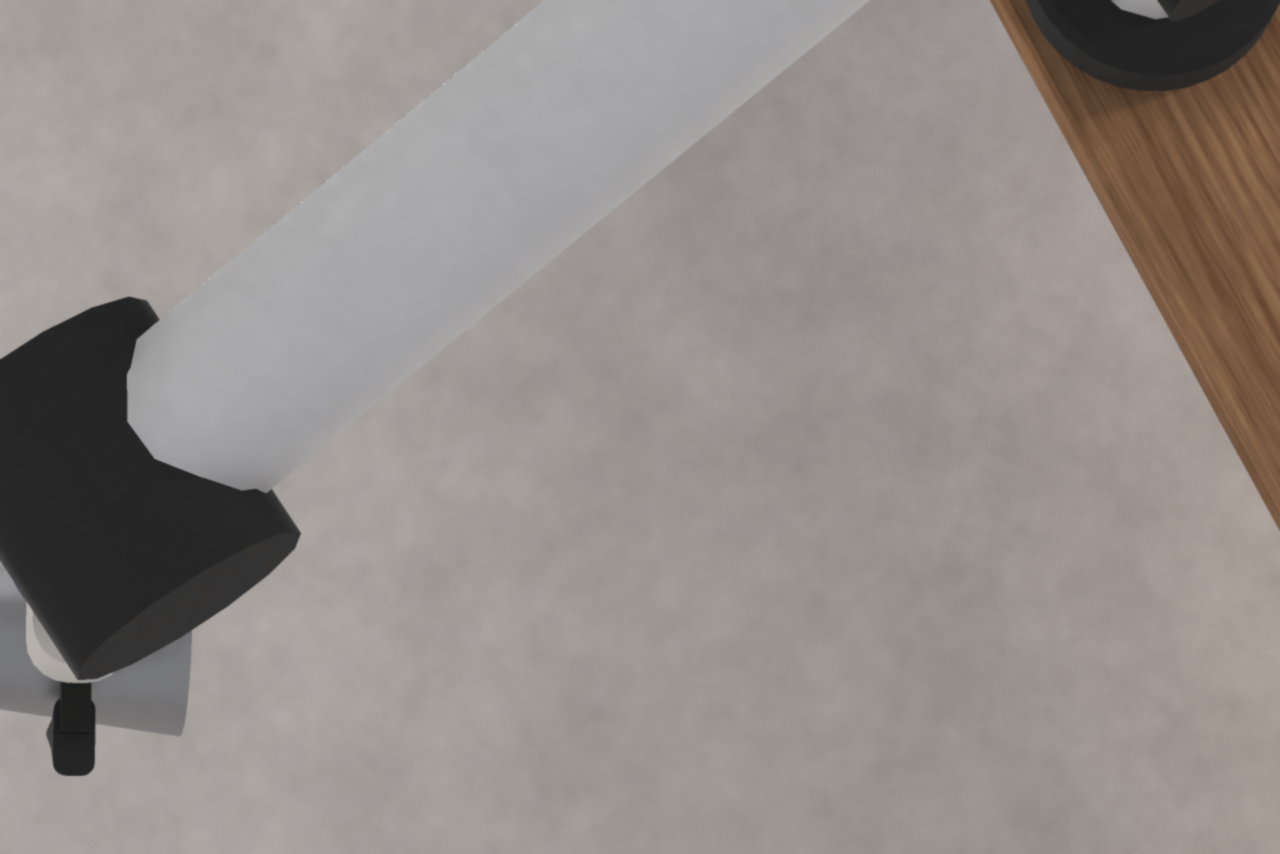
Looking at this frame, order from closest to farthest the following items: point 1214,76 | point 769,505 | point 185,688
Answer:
point 185,688 → point 1214,76 → point 769,505

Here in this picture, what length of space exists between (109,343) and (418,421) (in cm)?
114.6

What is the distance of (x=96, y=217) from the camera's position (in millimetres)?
2477

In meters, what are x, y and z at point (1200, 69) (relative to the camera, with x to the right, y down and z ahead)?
(0.230, -0.147, 1.713)

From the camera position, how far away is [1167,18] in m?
1.712

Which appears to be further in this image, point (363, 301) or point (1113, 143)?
point (1113, 143)

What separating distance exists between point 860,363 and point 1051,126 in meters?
0.183

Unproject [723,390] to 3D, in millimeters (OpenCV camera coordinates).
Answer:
(49, -21, 2454)

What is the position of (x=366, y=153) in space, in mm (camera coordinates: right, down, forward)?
(-85, -85, 1298)

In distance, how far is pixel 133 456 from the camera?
129.6 cm

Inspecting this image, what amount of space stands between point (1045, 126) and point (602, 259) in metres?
0.275

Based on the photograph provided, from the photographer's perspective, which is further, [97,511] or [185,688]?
[185,688]

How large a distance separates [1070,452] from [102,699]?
3.237 feet

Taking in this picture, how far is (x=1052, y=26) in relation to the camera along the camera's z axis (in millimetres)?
1720

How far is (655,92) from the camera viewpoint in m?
1.267

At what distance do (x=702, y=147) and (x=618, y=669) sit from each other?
31.5 centimetres

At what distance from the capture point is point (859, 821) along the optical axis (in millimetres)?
2412

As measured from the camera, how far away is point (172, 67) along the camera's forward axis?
98.07 inches

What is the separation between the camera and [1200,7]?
162.3 cm

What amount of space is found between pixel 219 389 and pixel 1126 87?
0.571 metres

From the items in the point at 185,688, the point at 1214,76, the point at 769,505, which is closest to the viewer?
the point at 185,688

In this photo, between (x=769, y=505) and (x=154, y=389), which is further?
(x=769, y=505)

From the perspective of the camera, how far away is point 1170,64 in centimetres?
171.0
